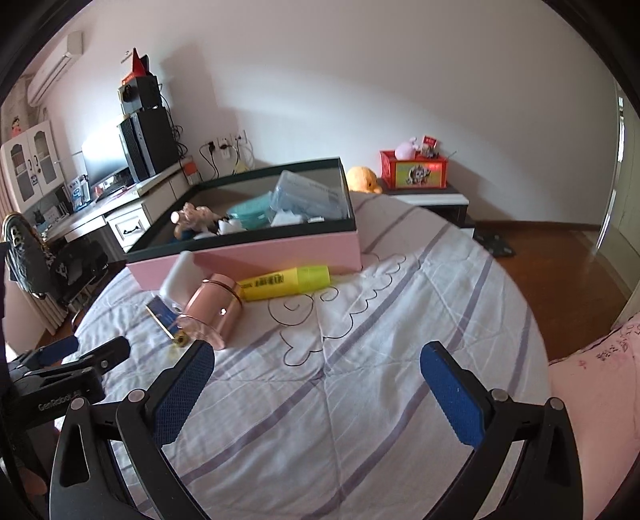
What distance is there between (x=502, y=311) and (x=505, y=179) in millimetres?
1677

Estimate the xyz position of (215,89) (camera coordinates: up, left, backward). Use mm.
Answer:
(1018, 550, -989)

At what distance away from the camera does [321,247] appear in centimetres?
22.4

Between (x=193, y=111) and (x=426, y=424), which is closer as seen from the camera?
(x=426, y=424)

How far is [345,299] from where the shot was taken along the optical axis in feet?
0.703

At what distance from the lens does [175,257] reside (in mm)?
235

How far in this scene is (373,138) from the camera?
3.849 feet

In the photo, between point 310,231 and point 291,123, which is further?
point 291,123

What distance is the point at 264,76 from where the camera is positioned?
0.964 meters

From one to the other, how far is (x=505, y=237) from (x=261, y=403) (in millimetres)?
1881

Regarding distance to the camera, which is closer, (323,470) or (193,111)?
(323,470)

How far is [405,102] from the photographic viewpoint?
3.364 ft

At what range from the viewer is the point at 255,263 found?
237mm

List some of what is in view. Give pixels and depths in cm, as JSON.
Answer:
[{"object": "blue carton", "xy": [162, 314], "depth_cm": 21.2}, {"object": "pink box", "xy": [280, 252], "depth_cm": 22.9}, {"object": "rose-gold jar", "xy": [214, 312], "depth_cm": 18.3}, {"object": "striped bedsheet", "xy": [380, 340], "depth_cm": 17.5}, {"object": "yellow tube", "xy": [288, 282], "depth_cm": 22.6}, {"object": "red box", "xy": [414, 170], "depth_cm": 107.9}]

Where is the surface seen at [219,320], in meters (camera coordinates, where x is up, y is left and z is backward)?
(-0.036, 0.076, -0.182)

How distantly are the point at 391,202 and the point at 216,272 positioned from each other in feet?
0.856

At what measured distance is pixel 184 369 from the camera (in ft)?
0.260

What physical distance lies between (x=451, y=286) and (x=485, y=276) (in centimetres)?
4.5
